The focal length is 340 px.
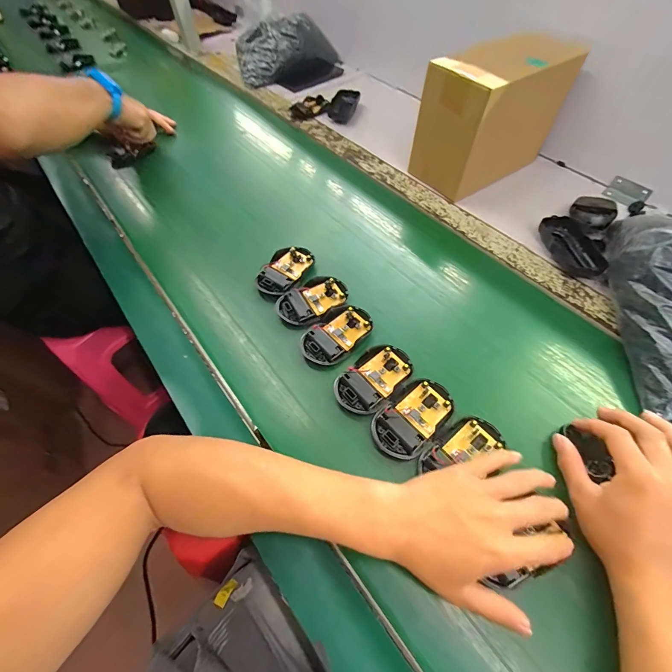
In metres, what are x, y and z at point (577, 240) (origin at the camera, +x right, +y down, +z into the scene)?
(0.353, -0.140, 0.492)

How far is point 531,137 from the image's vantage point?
559mm

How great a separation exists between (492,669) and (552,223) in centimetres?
52.7

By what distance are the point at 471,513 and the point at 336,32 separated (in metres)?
1.14

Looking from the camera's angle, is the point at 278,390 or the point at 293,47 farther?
the point at 293,47

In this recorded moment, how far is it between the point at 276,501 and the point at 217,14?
5.130 feet

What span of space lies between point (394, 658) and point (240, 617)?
10.37 inches

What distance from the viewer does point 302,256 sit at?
19.31 inches

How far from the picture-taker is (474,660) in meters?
0.26

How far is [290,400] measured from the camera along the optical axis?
0.38 meters

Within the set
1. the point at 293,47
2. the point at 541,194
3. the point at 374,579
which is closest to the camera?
the point at 374,579

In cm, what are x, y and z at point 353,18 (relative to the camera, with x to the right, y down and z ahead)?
(4.5, -82.9, 88.1)

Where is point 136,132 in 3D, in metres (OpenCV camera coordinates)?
(-0.370, -0.378, 0.625)

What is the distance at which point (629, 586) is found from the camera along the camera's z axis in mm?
246

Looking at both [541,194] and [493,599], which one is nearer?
[493,599]

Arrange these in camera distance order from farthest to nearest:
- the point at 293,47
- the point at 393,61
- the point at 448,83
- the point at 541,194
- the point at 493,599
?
1. the point at 393,61
2. the point at 293,47
3. the point at 541,194
4. the point at 448,83
5. the point at 493,599

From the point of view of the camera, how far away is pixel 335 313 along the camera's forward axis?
437 mm

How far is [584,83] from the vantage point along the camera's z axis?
0.57 metres

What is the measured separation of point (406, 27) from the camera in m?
0.91

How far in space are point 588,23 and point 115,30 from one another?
1.22m

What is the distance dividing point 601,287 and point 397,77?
34.85 inches

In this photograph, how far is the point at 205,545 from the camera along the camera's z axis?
53.6 centimetres

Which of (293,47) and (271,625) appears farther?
(293,47)
